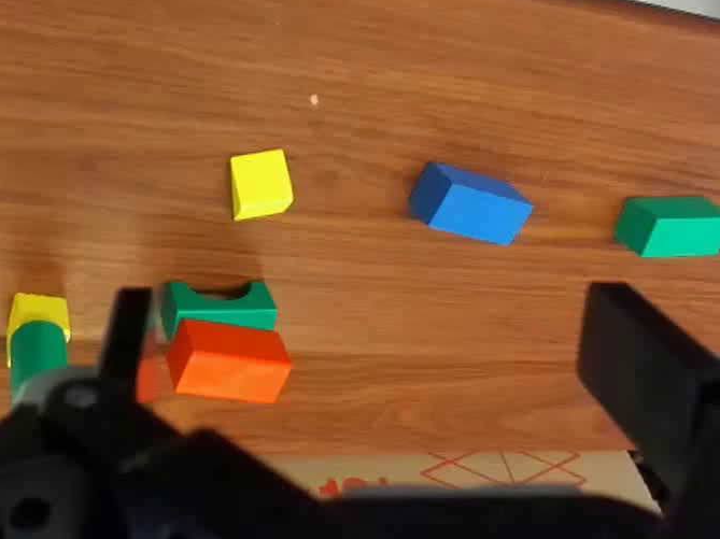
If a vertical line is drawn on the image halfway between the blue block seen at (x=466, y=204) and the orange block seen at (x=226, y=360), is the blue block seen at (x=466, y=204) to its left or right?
right

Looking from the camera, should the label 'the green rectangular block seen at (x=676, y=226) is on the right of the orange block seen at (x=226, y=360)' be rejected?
no

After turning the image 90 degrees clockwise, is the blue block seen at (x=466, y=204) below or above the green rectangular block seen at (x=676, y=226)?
above

